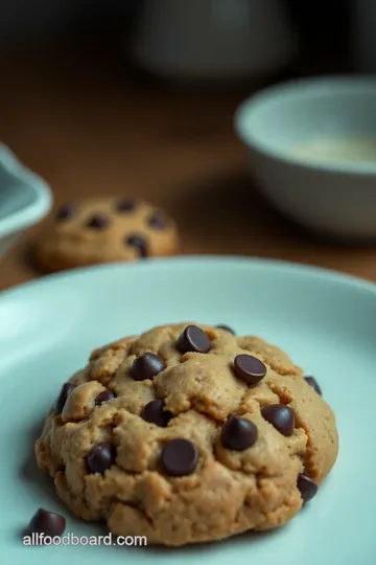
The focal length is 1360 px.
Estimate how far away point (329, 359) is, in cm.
42.0
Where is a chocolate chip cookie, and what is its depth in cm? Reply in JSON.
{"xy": [188, 436], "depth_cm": 35.4}
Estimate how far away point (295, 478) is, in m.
0.356
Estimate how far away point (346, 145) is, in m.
0.574
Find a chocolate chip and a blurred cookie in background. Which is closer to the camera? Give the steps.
Chocolate chip: at (179, 457), depth: about 34.6 cm
Blurred cookie in background: at (106, 233), depth: about 51.0 cm
Comparison: 34.6 < 51.0
Answer: chocolate chip
